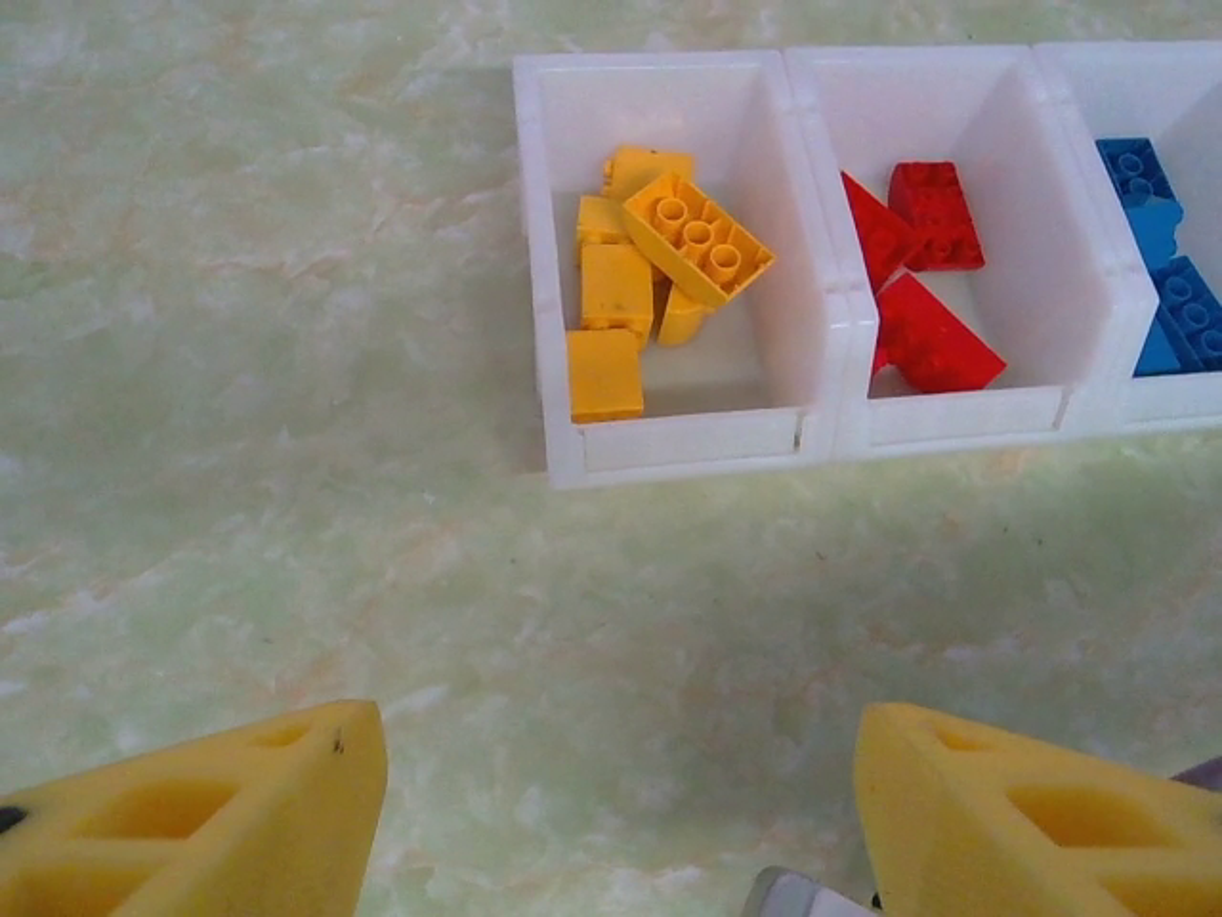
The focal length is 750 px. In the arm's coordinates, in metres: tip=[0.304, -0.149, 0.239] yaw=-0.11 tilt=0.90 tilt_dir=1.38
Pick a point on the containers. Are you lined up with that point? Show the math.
Containers: at (686, 444)
Going straight down, the gripper lands at: (563, 741)
Error right in the image ≈ 0.044 m
Error up in the image ≈ 0.114 m
Image right, in the arm's axes = (cos(yaw), sin(yaw)) = (cos(-0.11), sin(-0.11)) = (0.994, -0.110)
Image up, in the arm's axes = (-sin(yaw), cos(yaw)) = (0.110, 0.994)
Move = error right × image right + error up × image up = 0.044 × (0.994, -0.110) + 0.114 × (0.110, 0.994) = (0.056, 0.108) m
Goal = tip + move = (0.304, -0.149) + (0.056, 0.108) = (0.360, -0.041) m
Length of the move = √(0.056² + 0.108²) = 0.122 m
Lined up (within 0.02 m)? 0.122 ≥ 0.02, so no
